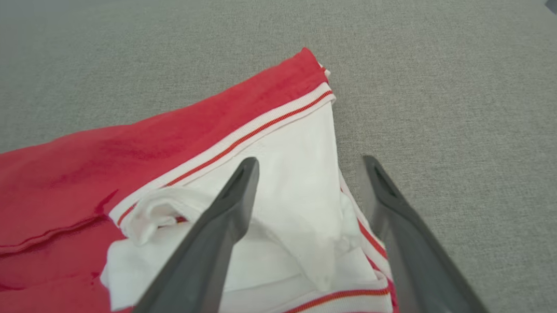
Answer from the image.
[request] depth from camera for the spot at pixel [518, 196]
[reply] 15.6cm.
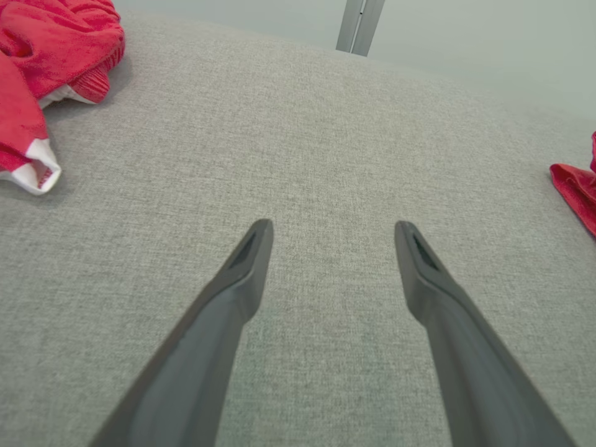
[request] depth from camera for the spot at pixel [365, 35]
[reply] 62.0cm.
